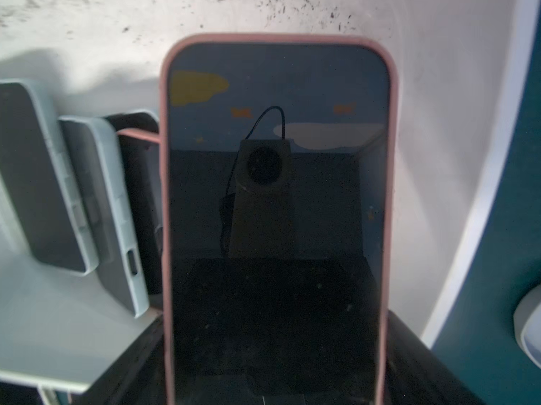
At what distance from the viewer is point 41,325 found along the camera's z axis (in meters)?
0.195

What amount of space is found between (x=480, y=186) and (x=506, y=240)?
14.0cm

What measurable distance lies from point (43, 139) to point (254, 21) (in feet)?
0.552

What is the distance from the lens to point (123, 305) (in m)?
0.206

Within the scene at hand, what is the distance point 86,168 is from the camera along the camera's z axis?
17.4 cm

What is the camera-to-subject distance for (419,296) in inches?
5.80

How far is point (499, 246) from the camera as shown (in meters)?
0.206

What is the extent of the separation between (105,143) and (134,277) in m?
0.095

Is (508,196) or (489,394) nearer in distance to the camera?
(508,196)

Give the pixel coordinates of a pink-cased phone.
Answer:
[274, 214]

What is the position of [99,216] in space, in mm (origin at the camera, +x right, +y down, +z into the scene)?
(-132, 10, 183)

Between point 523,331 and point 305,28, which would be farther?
point 523,331

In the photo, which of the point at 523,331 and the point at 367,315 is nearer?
the point at 367,315

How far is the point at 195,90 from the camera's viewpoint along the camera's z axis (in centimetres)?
6.6

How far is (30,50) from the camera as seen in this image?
17.0 cm

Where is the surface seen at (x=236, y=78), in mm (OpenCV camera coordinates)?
(-10, -32, 66)

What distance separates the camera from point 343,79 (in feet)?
0.223

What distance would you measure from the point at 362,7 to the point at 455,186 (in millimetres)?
114
